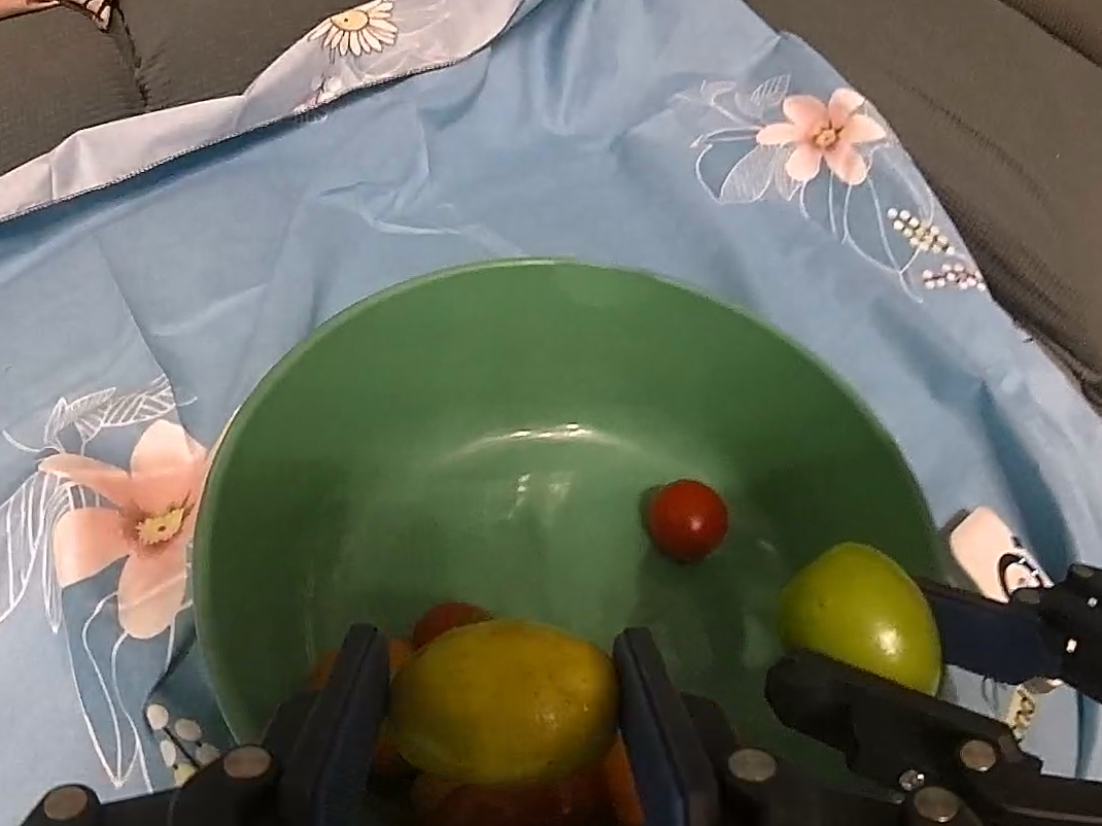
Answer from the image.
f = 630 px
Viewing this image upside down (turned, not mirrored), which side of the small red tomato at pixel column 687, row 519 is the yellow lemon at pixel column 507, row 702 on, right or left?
right
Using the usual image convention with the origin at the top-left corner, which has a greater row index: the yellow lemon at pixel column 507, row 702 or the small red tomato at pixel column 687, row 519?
the yellow lemon
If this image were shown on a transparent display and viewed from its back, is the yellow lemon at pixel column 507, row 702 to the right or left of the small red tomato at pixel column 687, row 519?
right
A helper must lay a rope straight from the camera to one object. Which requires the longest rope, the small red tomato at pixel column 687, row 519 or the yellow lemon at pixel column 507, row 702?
the small red tomato
